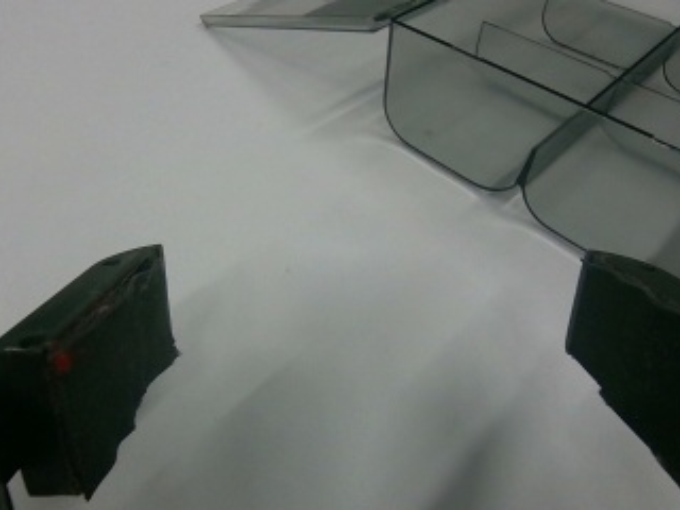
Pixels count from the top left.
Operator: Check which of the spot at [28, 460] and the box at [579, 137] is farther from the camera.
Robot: the box at [579, 137]
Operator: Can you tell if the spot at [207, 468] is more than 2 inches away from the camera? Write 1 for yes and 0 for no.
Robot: 1
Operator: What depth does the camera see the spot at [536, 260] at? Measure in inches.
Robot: 5.9 inches
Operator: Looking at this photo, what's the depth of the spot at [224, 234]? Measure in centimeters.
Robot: 15.2 centimeters
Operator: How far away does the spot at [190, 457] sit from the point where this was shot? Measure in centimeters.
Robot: 10.9 centimeters
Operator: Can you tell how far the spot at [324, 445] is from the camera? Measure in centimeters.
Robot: 11.2 centimeters
